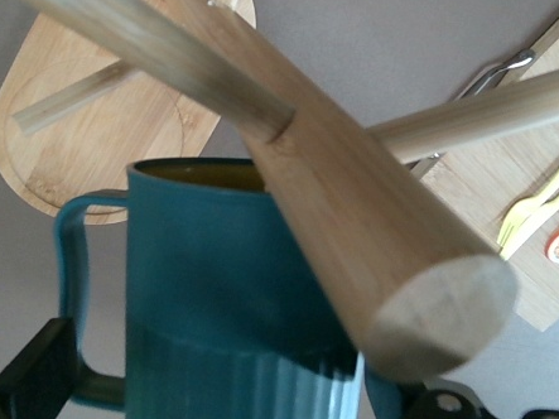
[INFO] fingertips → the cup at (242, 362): 5.0 centimeters
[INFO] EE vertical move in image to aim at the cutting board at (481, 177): up
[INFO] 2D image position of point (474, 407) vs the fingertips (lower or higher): lower
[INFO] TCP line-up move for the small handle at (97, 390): left: 4.1 centimeters and down: 1.4 centimeters
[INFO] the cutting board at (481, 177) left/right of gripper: right
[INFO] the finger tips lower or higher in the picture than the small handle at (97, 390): higher
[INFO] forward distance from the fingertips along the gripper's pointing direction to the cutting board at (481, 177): 27.7 centimeters
